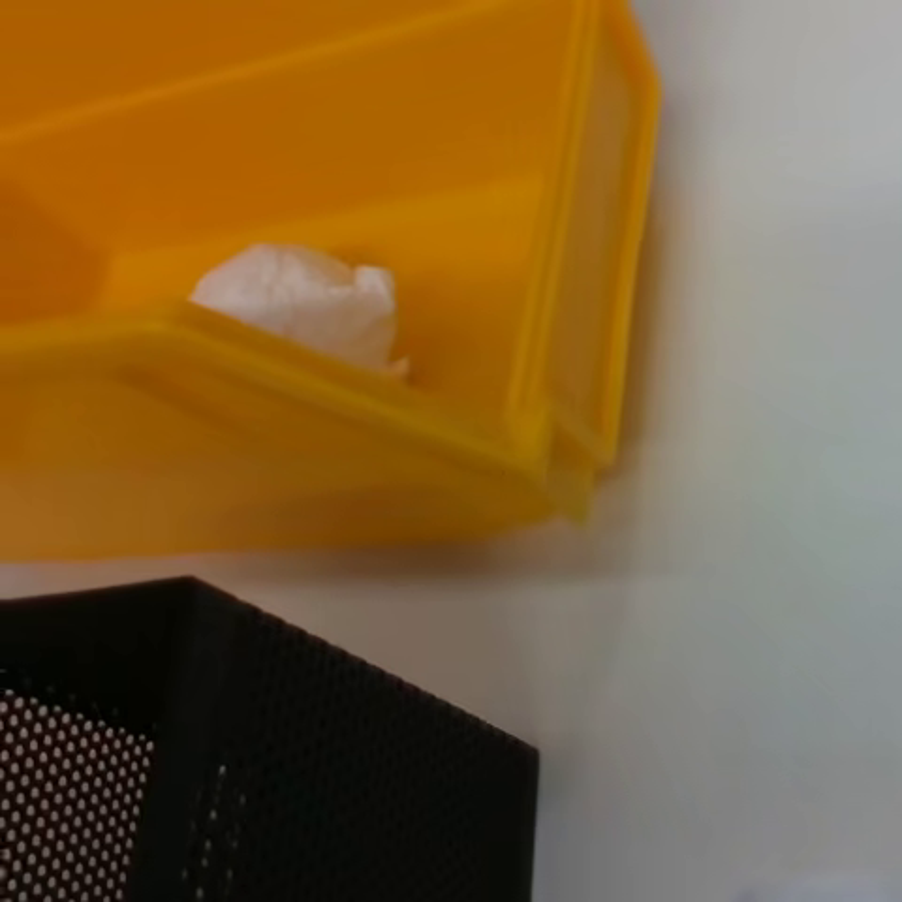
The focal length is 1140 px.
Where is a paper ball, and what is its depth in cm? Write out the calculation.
Position in the image: (303, 305)
Edge pixels: (208, 274), (395, 324)
Size in pixels = √((395 − 208)² + (324 − 274)²) = 194 px
Actual size ≈ 5.2 cm
Distance = focal length × actual size / size in pixels = 1140 × 5.2 / 194 = 30.6 cm
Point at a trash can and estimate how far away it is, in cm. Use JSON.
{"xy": [562, 284], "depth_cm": 23.0}
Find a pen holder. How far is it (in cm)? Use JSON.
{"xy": [247, 752], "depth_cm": 16.2}
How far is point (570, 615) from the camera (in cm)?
26.1
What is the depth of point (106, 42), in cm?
30.0
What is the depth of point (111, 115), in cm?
32.3
